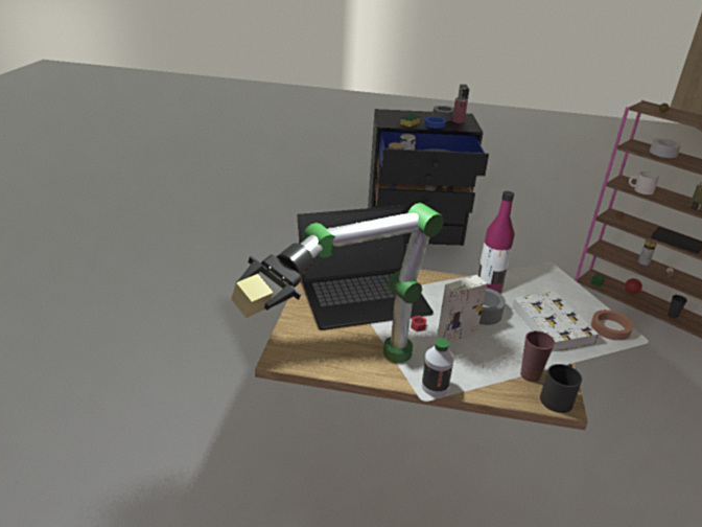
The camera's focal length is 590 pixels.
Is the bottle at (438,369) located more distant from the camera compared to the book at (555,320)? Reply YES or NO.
NO.
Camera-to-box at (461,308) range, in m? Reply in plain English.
The box at (461,308) sits about 1.42 m away.
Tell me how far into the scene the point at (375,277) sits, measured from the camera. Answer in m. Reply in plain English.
1.68 m.
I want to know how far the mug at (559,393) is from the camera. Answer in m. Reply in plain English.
The camera is 1.25 m from the mug at (559,393).
